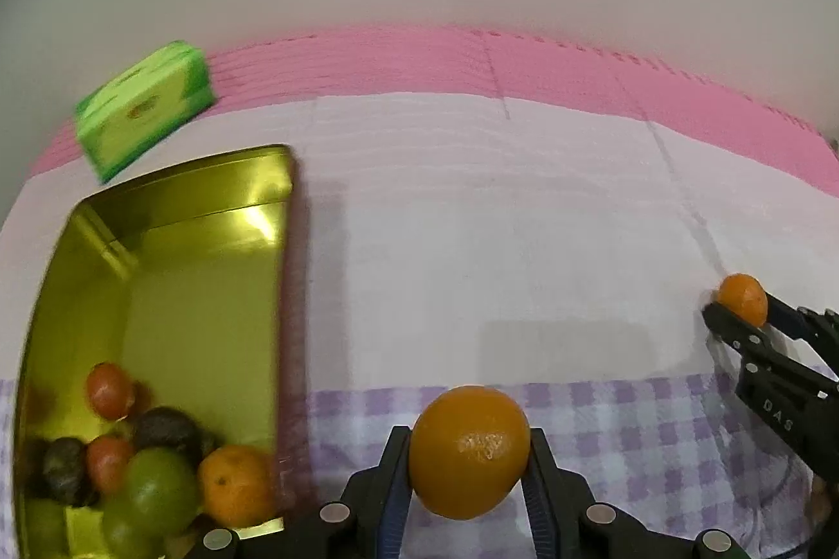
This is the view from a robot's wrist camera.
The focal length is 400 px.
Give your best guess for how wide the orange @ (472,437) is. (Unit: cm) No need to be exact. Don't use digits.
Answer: three centimetres
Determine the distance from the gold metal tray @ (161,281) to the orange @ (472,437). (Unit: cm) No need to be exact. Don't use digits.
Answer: twenty-two centimetres
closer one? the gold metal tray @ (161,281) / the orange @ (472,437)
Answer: the orange
